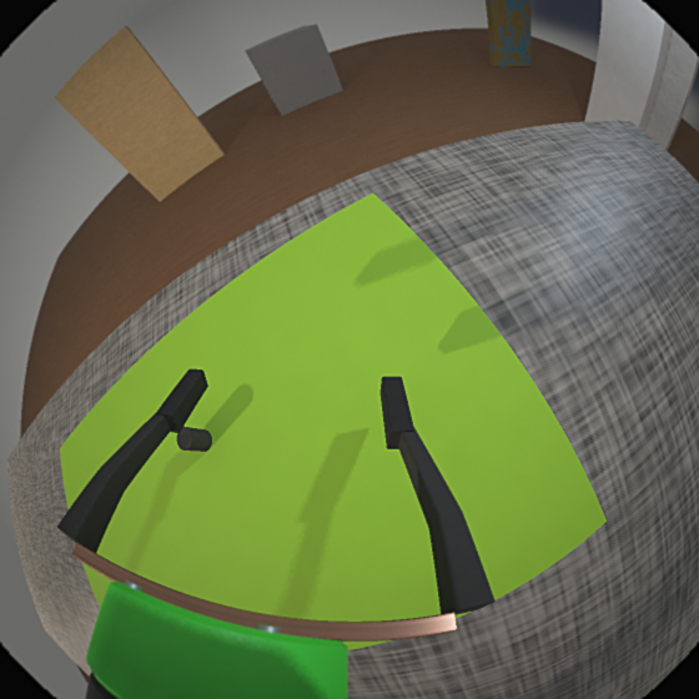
Estimate how far from the lens the cap located at 194,439 is. I need it in centimetres. Number only.
Answer:
17
quick q: the surface at 474,267 under 7.7cm from the cam? Reply YES or NO.
Answer:
NO
is the surface at 322,84 more distant from the lens than the surface at 593,192
Reply YES or NO.
Answer:
YES
